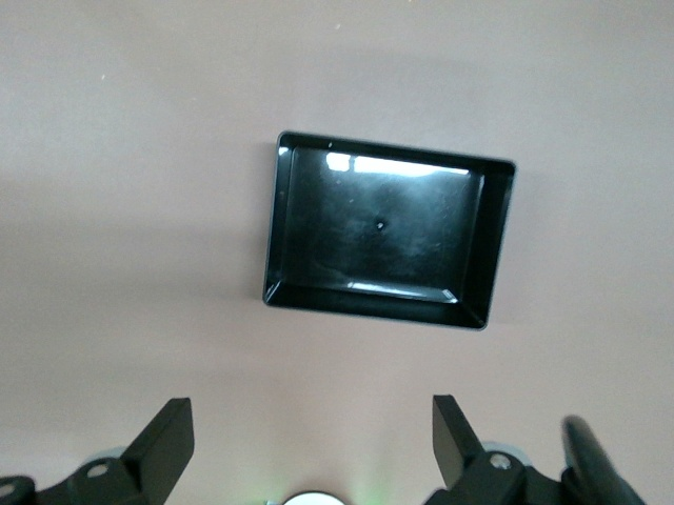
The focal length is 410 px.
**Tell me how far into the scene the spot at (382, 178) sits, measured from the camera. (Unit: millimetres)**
640

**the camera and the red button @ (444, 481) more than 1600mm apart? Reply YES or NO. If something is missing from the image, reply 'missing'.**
missing

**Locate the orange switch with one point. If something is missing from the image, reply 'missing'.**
missing

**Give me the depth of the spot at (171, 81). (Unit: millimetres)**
616

